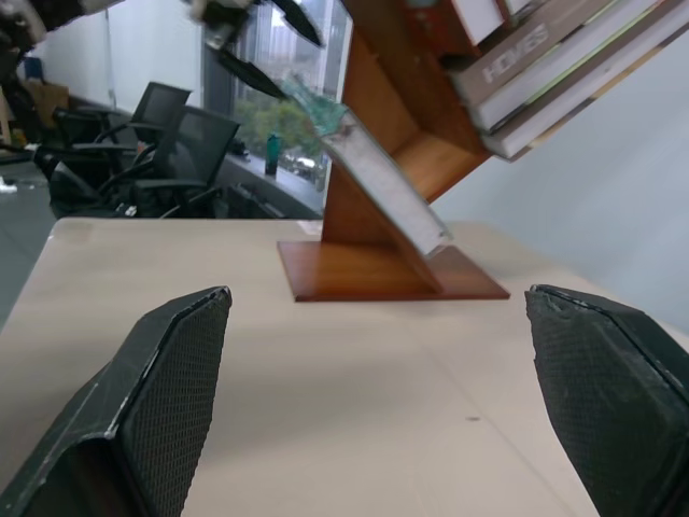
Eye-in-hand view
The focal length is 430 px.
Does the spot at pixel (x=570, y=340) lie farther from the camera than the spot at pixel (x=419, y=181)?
nope
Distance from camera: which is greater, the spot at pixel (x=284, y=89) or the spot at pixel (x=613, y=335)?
Checking the spot at pixel (x=284, y=89) against the spot at pixel (x=613, y=335), the farther from the camera turns out to be the spot at pixel (x=284, y=89).
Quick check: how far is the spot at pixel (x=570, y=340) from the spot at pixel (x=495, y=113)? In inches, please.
The 3D distance between the spot at pixel (x=570, y=340) and the spot at pixel (x=495, y=113) comes to 15.4 inches.
